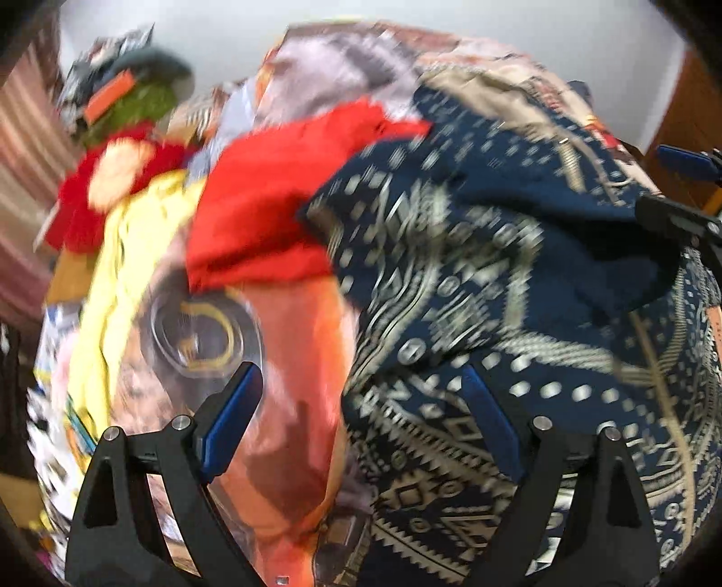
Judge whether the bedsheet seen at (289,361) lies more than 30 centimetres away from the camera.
nope

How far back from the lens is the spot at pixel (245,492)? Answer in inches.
approx. 5.5 inches

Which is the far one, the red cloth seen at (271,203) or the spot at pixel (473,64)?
the spot at pixel (473,64)

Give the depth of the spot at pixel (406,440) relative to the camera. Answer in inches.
approx. 5.7 inches

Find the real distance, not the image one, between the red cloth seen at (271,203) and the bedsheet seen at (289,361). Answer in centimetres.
approx. 11.9 centimetres

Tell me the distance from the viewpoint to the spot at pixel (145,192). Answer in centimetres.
approx. 32.6 centimetres

